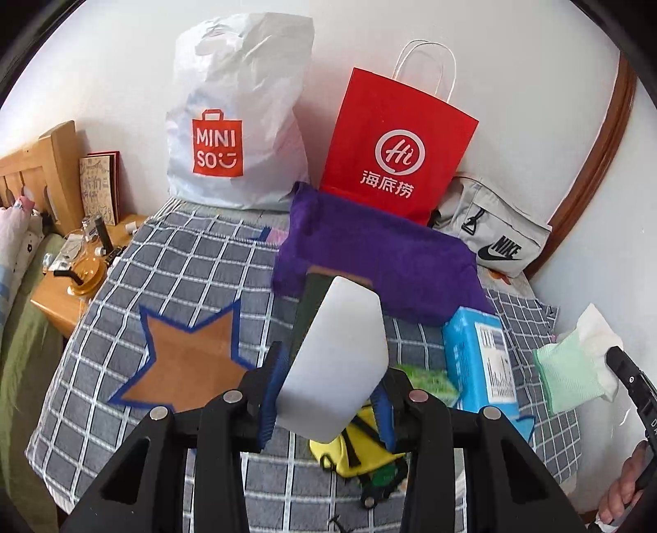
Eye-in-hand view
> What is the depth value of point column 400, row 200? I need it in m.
~0.441 meters
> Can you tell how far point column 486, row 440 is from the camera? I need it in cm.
~5.1 centimeters
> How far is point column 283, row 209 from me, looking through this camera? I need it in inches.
~16.6 inches
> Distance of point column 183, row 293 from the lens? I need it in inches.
~11.2 inches
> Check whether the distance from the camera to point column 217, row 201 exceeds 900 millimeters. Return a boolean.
false
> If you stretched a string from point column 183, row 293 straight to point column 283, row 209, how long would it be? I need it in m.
~0.226 meters
